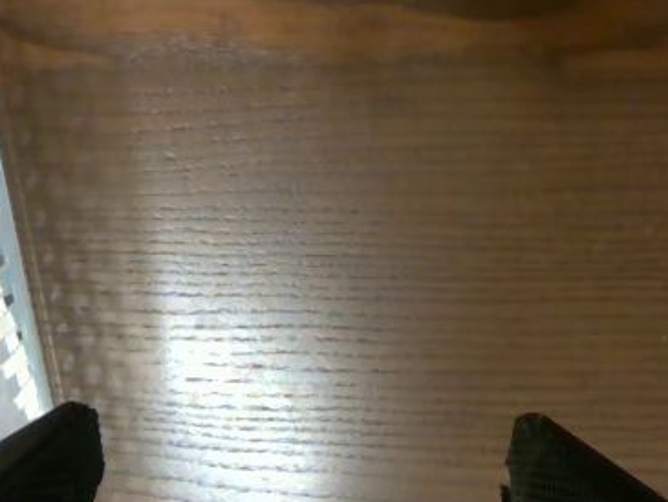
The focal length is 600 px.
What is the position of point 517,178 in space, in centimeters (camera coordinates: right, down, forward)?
(5.7, -2.3, 18.9)

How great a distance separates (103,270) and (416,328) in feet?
0.36

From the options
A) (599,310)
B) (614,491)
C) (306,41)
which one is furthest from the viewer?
(599,310)

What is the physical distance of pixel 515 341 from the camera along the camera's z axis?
0.676 feet

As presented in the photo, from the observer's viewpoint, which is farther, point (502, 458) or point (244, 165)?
point (502, 458)

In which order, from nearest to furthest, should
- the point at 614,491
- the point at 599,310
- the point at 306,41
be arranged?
the point at 614,491 < the point at 306,41 < the point at 599,310

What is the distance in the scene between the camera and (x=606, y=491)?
7.4cm

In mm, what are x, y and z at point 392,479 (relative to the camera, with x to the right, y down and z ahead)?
(22, 85, 224)

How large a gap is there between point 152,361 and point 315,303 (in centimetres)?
6.4

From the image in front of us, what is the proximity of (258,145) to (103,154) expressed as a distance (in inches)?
2.02

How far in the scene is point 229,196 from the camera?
192 mm

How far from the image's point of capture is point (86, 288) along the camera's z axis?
20.4cm

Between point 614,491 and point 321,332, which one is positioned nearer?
point 614,491

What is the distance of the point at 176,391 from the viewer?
0.22 metres

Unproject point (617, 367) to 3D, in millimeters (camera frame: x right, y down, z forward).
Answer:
(96, 39, 208)

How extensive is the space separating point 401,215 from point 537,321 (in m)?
0.06

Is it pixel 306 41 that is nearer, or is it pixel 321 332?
pixel 306 41

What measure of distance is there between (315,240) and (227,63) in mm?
63

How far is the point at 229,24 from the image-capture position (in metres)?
0.18

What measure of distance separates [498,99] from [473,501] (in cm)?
14.6

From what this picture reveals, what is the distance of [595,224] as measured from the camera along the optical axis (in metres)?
0.19

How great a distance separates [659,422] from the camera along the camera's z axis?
214 millimetres

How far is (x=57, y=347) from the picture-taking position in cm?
21.2
